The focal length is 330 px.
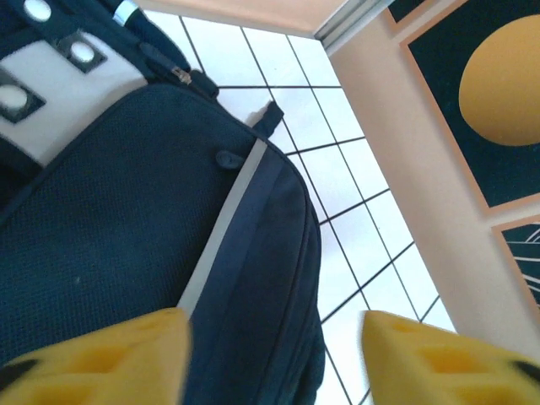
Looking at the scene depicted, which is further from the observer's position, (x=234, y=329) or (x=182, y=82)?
(x=182, y=82)

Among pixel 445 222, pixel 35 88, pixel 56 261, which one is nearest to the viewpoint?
pixel 56 261

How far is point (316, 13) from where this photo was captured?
57.4 cm

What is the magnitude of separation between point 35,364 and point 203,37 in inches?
16.73

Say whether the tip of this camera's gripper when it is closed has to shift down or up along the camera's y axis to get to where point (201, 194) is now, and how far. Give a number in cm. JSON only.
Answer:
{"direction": "up", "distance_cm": 4.1}

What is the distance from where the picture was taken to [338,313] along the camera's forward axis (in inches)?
15.73

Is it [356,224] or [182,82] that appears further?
[356,224]

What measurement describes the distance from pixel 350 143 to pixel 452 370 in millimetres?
506

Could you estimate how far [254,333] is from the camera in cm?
20.5

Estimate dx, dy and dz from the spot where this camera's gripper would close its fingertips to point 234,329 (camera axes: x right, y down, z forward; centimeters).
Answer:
(-2.2, 4.2, 10.9)

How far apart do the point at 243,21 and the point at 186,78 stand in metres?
0.245

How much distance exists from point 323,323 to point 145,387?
34.4cm

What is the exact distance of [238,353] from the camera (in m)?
0.197

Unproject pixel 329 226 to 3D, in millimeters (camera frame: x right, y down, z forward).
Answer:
(81, 29, 443)

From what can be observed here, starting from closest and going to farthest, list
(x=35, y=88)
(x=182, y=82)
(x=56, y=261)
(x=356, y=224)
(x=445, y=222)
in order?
1. (x=56, y=261)
2. (x=35, y=88)
3. (x=182, y=82)
4. (x=356, y=224)
5. (x=445, y=222)

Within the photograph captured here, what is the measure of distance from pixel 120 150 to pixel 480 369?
0.209 meters

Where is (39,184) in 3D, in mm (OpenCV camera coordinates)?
(-123, -11, 178)

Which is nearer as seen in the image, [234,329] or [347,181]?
[234,329]

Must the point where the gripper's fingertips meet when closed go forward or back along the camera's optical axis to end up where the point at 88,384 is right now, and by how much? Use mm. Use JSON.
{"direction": "back", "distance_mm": 36}

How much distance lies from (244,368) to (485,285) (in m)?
0.542

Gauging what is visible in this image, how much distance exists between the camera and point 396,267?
51.2 centimetres

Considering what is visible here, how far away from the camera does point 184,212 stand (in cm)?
21.8

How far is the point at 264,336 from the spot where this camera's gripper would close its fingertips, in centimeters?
12.1

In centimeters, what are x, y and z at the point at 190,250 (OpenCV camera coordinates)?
(-4.9, 2.9, 20.9)

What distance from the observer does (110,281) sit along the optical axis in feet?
0.586

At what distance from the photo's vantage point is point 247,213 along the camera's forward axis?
234mm

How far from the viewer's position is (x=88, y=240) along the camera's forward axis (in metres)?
0.180
